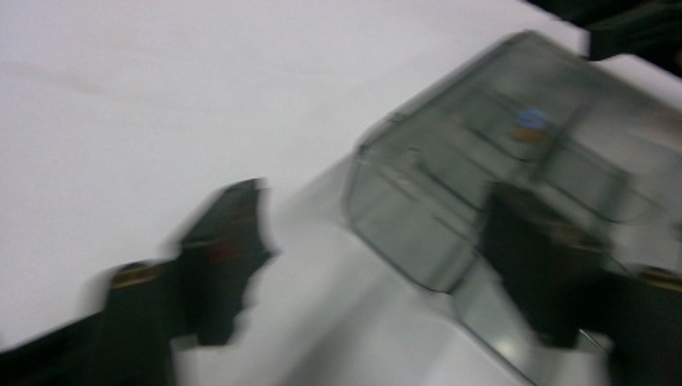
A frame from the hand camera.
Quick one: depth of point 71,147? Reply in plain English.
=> I'd say 16.6 cm.
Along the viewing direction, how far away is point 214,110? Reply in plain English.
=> It's 20.0 cm away.
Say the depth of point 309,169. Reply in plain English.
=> Maybe 18.6 cm.
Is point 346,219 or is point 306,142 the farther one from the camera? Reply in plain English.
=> The farther one is point 306,142.
